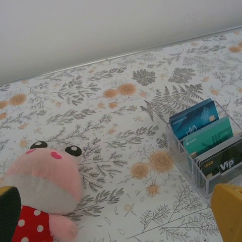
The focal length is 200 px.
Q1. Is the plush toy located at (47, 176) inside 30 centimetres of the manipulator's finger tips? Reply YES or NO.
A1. YES.

